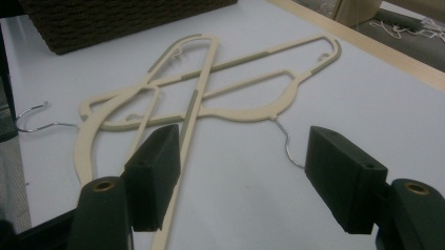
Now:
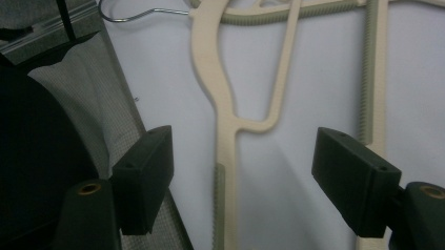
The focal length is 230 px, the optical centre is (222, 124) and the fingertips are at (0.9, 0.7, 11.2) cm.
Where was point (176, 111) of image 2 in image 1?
[54, 190]
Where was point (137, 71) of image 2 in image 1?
[33, 165]
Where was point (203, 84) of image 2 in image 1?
[76, 171]
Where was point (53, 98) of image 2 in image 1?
out of view
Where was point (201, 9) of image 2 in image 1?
[86, 122]
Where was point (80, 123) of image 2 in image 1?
out of view
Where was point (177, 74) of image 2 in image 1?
[61, 165]
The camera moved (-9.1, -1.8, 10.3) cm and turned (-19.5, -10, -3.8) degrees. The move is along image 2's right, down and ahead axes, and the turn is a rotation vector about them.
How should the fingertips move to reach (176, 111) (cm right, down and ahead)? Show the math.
Same point in image 1: (54, 190)
Lens distortion: small
Without the rotation = (54, 190) rotated by (19.5, 10, 3.8) degrees = (112, 99)
Parallax in x = 112 - 176 = -64 px
Pixels from centre = 112 - 222 = -110 px
Depth = (focal length * move right - pixels from centre * move ahead) / parallax = (230 * (-9.1) - (-110) * 10.3) / (-64) = (-2093 - (-1133)) / (-64) = -960 / (-64) = 15.0 cm
Right of the camera = (x - centre x) * depth / focal length = (176 - 222) * 15.0 / 230 = -3.0 cm
Down from the camera = (y - centre y) * depth / focal length = (111 - 124) * 15.0 / 230 = -0.8 cm
Offset = (right, down, depth) - fingertips = (-3.0, -0.8, 15.0) - (0.9, 0.7, 11.2) = (-3.9, -1.5, 3.8) cm
Between the fingers? no
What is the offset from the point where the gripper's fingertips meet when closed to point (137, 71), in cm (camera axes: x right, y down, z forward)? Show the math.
Same point in image 1: (33, 165)
Lens distortion: small
Without the rotation = (33, 165) rotated by (19.5, 10, 3.8) degrees = (92, 76)
Parallax in x = 92 - 137 = -45 px
Pixels from centre = 92 - 222 = -130 px
Depth = (focal length * move right - pixels from centre * move ahead) / parallax = (230 * (-9.1) - (-130) * 10.3) / (-45) = (-2093 - (-1339)) / (-45) = -754 / (-45) = 16.8 cm
Right of the camera = (x - centre x) * depth / focal length = (137 - 222) * 16.8 / 230 = -6.2 cm
Down from the camera = (y - centre y) * depth / focal length = (71 - 124) * 16.8 / 230 = -3.9 cm
Offset = (right, down, depth) - fingertips = (-6.2, -3.9, 16.8) - (0.9, 0.7, 11.2) = (-7.1, -4.6, 5.6) cm
Between the fingers? no
